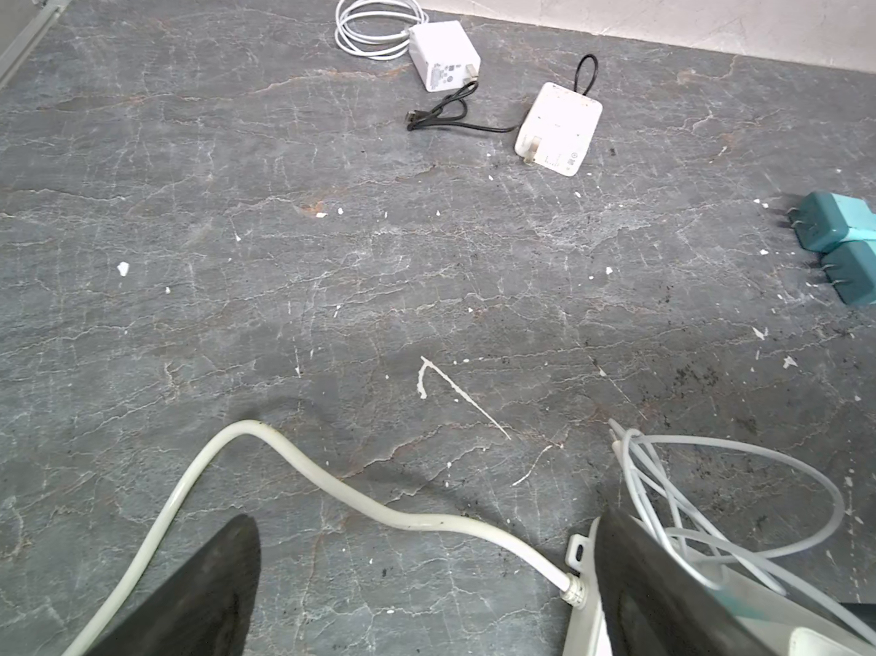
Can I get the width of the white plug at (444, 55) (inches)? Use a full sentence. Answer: To grasp the white plug at (444, 55), the gripper must open about 2.1 inches.
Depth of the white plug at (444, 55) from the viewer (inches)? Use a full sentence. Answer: The white plug at (444, 55) sits 14.2 inches from the camera.
